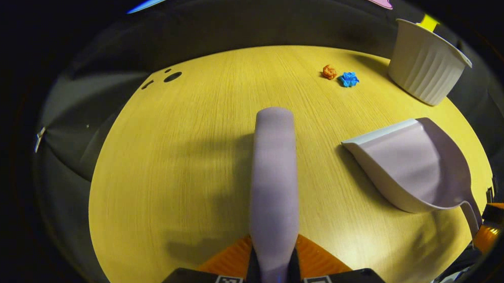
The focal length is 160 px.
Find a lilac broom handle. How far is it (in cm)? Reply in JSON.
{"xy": [274, 227], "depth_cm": 10.1}
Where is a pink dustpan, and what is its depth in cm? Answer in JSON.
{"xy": [409, 156], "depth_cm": 17.9}
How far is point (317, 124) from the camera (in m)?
0.210
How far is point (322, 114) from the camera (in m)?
0.220
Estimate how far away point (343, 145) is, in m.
0.193
